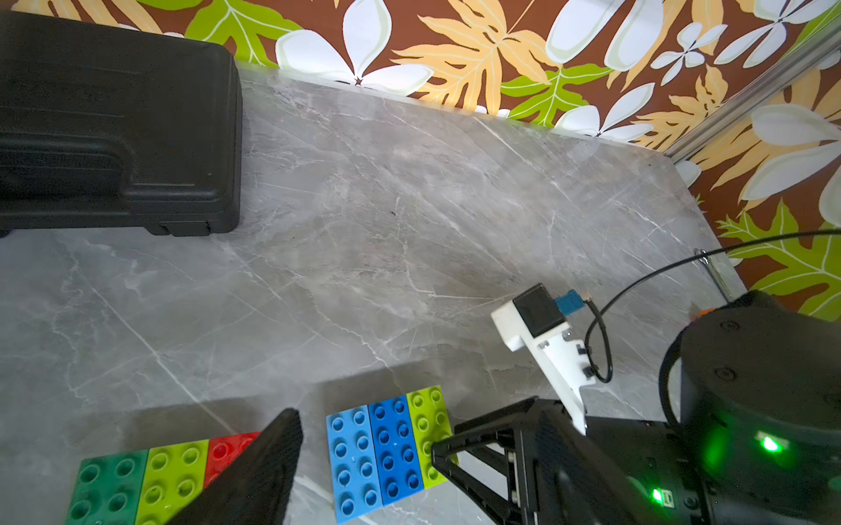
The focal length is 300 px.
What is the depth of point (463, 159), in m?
0.44
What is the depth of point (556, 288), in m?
0.39
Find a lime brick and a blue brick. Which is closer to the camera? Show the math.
Lime brick: pixel (427, 409), depth ≈ 24.2 cm
Blue brick: pixel (357, 495), depth ≈ 20.3 cm
Compare the depths: 20.3 < 24.2
Closer: blue brick
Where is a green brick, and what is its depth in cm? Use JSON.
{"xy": [173, 480], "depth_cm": 17.9}
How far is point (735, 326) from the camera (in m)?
0.13
